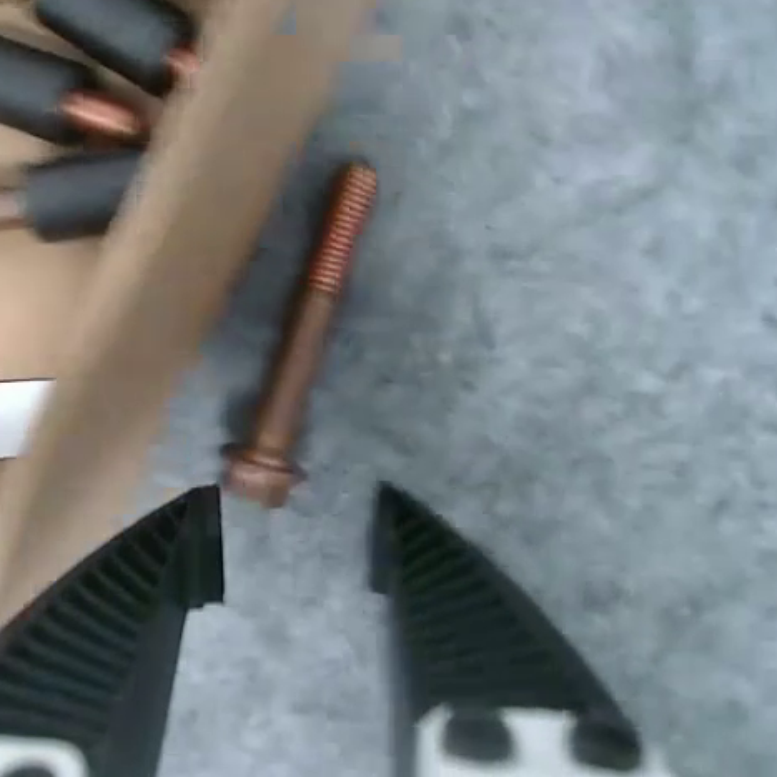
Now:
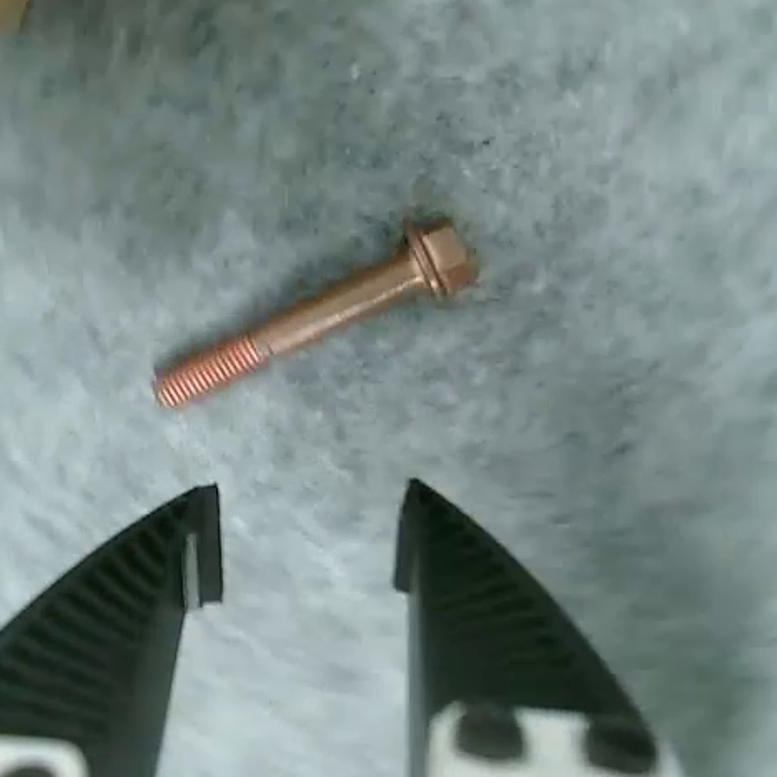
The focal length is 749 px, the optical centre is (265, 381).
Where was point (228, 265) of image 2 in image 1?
[282, 740]
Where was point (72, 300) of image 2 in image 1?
hidden
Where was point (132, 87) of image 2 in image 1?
hidden
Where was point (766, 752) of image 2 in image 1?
out of view
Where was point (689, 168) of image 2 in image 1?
[728, 691]
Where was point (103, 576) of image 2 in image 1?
on the gripper
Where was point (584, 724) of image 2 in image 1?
on the gripper
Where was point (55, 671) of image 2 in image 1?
on the gripper
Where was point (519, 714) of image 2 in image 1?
on the gripper
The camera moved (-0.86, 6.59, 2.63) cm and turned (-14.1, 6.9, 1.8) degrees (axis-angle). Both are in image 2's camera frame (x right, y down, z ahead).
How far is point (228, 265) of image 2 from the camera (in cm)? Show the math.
Same point in image 1: (282, 740)
Lens distortion: small
Without the rotation = (282, 740) rotated by (14.1, -6.9, -1.8) degrees = (201, 535)
Parallax in y = 535 − 265 = 270 px
Pixels from centre = 535 − 381 = 154 px
Depth = (focal length × move down − pixels from centre × move ahead) ÷ parallax = (749 × 6.59 − 154 × 2.63) ÷ 270 = (4935.91 − 405.02) ÷ 270 = 4530.89 ÷ 270 = 16.8 cm
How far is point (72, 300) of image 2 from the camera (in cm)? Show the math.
Same point in image 1: hidden, so can't triangulate
Depth ≈ 17.4 cm
